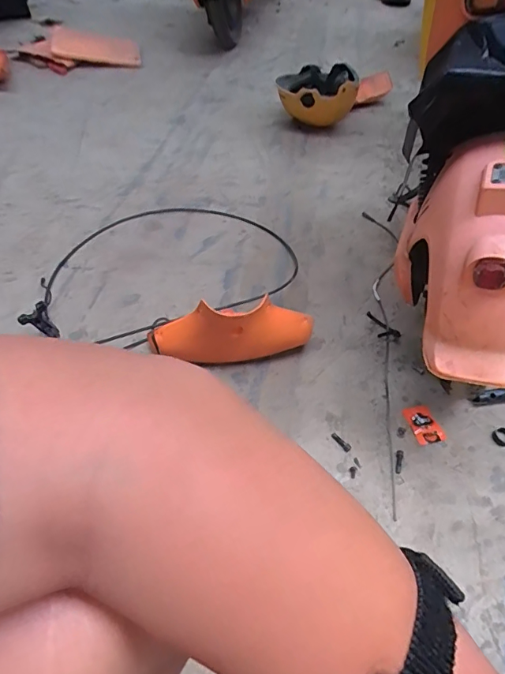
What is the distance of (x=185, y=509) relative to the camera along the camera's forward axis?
0.135m

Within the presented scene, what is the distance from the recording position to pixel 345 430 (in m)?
0.754

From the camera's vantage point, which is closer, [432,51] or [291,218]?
[432,51]

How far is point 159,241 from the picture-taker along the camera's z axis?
102.4 centimetres

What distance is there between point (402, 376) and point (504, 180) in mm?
399

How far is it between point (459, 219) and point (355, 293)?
0.413 meters

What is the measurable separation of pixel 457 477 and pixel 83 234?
2.959ft

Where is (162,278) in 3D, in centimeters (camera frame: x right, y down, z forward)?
(-19.3, -12.5, 96.7)

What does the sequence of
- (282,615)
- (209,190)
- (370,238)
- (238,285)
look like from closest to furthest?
(282,615)
(238,285)
(370,238)
(209,190)

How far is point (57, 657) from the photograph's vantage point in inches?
5.52

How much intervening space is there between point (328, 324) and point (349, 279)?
154 millimetres

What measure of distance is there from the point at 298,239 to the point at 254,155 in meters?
0.432

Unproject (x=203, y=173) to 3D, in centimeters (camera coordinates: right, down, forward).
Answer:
(-14.1, -47.0, 129.0)

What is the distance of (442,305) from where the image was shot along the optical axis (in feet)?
1.908

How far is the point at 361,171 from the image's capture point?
51.93 inches

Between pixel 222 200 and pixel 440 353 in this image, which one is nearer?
pixel 440 353

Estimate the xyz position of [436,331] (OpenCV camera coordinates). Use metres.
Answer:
(0.245, -0.008, 0.598)

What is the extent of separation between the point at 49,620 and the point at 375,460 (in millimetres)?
646

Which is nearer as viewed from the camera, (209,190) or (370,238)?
(370,238)

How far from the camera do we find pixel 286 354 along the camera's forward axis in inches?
33.23

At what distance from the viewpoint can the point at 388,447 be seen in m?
0.740

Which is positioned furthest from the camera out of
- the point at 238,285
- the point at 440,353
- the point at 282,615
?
the point at 238,285

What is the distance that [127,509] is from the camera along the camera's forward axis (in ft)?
0.428
